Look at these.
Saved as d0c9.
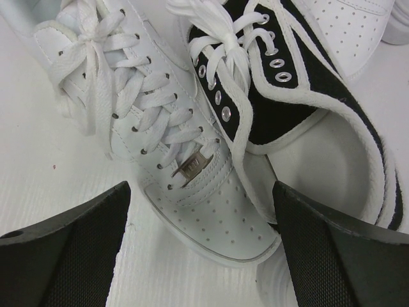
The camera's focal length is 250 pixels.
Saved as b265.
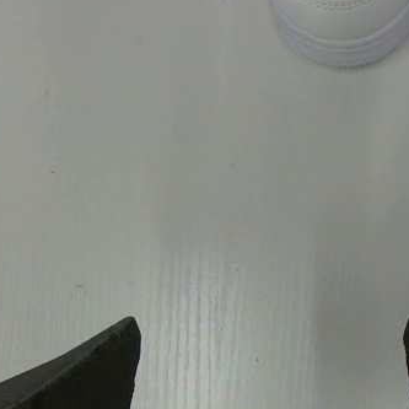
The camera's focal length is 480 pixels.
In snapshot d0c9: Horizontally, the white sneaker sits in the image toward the left.
